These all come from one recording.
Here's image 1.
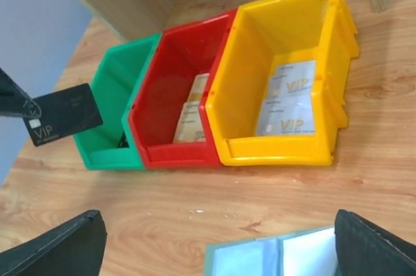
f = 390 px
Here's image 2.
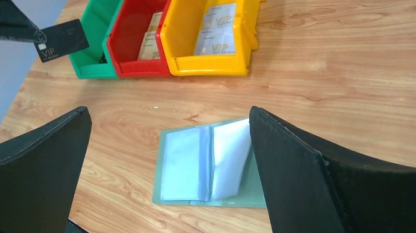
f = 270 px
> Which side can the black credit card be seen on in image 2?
left
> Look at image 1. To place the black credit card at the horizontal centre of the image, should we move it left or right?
right
